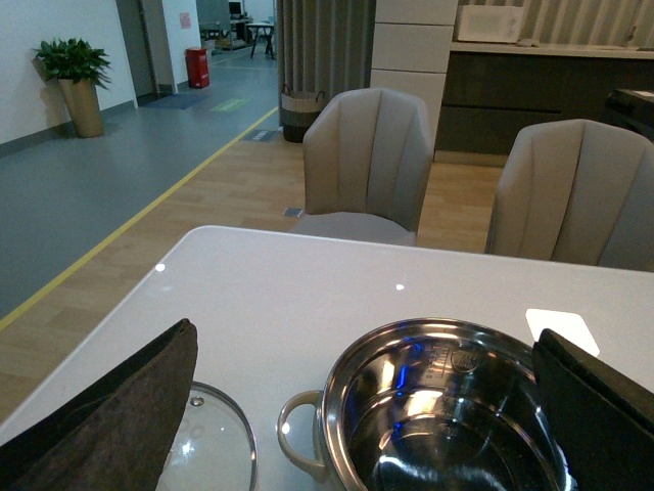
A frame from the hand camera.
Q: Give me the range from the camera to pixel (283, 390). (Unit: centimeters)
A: 52.2 cm.
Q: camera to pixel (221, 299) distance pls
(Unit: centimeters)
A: 68.7 cm.
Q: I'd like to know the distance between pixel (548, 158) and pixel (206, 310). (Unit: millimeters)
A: 1000 mm.
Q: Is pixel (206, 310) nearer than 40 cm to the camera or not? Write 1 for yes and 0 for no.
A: 0
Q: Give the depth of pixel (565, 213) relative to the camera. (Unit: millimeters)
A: 1180 mm.
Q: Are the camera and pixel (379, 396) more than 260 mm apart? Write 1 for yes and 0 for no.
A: 1
